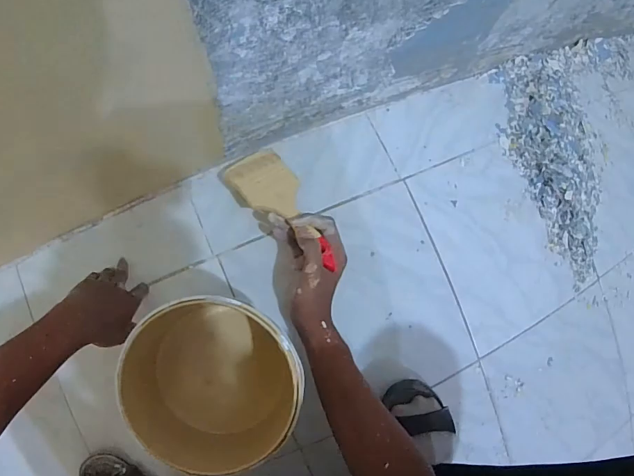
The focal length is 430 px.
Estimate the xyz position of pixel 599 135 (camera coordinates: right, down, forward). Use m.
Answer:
(0.581, -0.211, 0.715)

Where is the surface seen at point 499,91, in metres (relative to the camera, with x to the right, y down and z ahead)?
(0.335, -0.264, 0.694)

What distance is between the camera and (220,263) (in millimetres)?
590

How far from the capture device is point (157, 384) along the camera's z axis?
502mm

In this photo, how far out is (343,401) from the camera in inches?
18.37

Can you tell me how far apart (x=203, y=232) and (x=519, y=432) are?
0.594 m

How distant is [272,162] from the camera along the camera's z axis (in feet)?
1.861

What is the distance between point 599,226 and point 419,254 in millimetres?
390

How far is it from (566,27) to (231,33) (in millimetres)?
642

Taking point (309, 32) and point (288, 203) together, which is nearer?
point (309, 32)

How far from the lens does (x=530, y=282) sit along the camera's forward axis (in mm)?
640

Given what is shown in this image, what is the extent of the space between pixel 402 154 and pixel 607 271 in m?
0.452

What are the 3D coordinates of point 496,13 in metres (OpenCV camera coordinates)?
(0.248, -0.298, 0.480)

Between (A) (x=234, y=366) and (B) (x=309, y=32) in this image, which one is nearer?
(B) (x=309, y=32)

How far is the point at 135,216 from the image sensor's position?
583 millimetres

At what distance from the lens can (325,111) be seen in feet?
1.953

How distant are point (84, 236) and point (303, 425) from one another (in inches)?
16.65

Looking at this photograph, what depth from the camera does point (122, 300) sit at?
1.507 ft

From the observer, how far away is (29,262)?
545 mm

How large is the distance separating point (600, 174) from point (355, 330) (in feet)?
1.888
